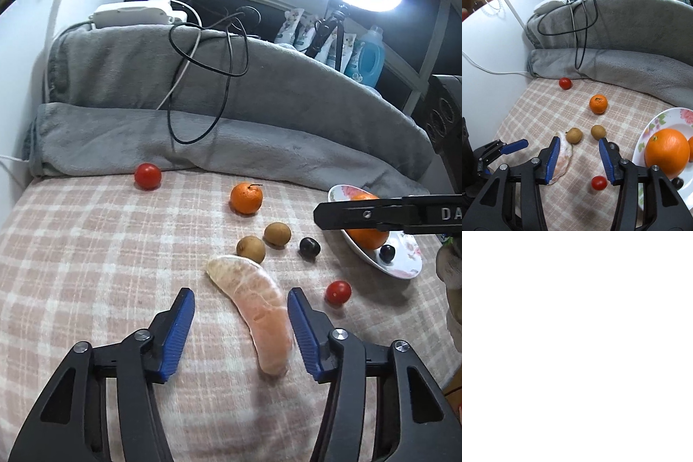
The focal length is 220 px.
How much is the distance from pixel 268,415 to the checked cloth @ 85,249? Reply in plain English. The actual distance between pixel 268,415 and the checked cloth @ 85,249 is close to 203 mm.
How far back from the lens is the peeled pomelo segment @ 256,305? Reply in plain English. Measured from the camera, the peeled pomelo segment @ 256,305 is 160 mm away.
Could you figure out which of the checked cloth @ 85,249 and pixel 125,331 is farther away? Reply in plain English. Comparing how far the checked cloth @ 85,249 and pixel 125,331 are from the camera, the farther is the checked cloth @ 85,249.
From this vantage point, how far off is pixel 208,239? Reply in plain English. The camera is separated from pixel 208,239 by 214 mm.
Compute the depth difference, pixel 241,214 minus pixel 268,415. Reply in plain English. Pixel 241,214 is farther from the camera than pixel 268,415 by 143 mm.
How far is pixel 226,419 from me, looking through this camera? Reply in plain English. The camera sees pixel 226,419 at a depth of 104 mm.
